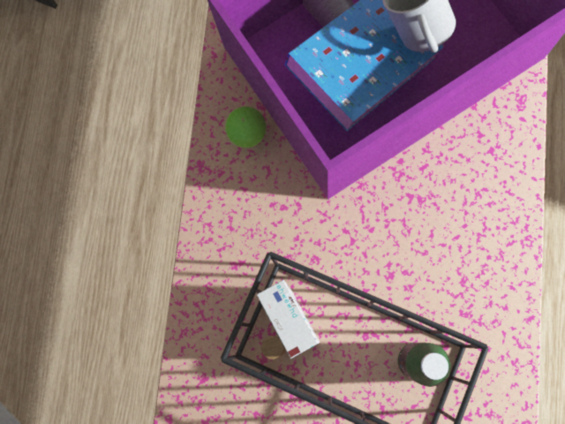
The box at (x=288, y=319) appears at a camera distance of 30 inches.
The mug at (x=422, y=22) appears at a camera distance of 32 inches.
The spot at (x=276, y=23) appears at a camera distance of 40 inches.
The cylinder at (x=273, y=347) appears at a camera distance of 34 inches.
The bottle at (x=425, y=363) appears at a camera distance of 30 inches.
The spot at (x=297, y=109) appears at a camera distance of 39 inches.
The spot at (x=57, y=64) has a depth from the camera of 76 inches.
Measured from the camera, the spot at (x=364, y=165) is 36 inches away.
